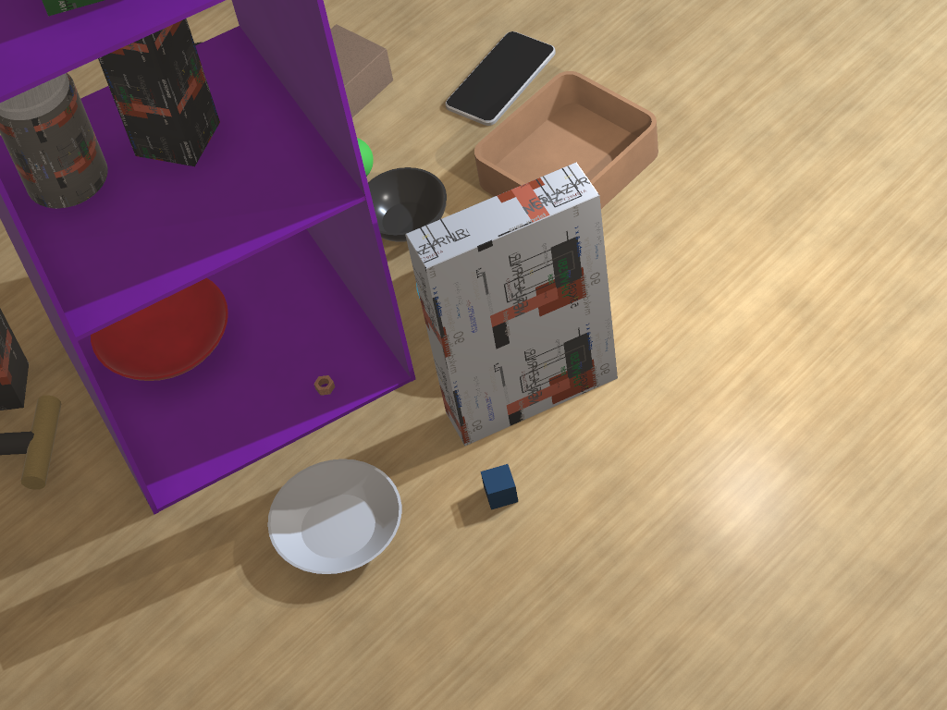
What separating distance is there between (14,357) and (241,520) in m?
0.346

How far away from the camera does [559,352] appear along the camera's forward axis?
6.364 feet

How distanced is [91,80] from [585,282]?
877 mm

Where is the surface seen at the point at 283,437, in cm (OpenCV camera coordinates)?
(-20.9, 9.1, 202.0)

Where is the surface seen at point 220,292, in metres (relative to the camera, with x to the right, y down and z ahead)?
(-0.291, -0.072, 2.110)

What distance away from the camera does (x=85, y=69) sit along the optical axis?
2.437 metres

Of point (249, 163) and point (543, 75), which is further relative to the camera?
point (543, 75)

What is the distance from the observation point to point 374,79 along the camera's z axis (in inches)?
91.26

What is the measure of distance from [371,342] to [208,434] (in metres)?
0.212

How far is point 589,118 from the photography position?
2264 mm

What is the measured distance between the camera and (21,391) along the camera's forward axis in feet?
6.877

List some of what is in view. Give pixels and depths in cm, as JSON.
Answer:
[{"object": "bin", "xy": [568, 137], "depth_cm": 224.9}, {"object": "box", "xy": [163, 95], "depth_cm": 178.7}]

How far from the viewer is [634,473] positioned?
194.2 cm

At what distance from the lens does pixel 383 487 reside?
194.7 cm

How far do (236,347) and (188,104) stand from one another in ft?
1.221

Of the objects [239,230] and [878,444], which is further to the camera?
[878,444]

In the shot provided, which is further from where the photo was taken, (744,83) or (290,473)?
(744,83)

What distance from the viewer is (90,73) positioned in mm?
2431
